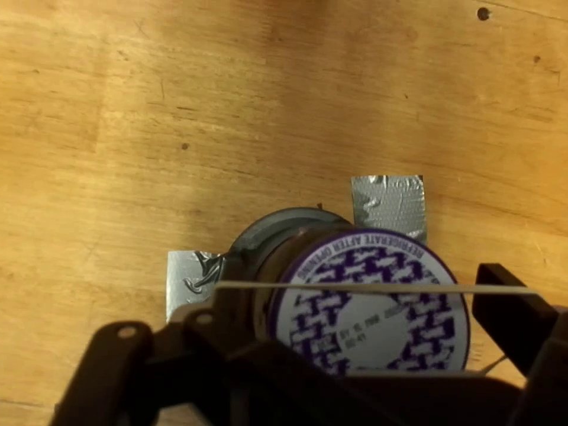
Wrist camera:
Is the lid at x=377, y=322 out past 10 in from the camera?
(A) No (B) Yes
A
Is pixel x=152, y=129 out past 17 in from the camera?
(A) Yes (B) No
B
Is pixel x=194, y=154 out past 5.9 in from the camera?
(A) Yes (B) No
A
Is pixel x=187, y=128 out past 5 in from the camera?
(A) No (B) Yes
B
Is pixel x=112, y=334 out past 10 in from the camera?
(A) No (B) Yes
A
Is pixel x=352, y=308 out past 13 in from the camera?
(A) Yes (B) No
B
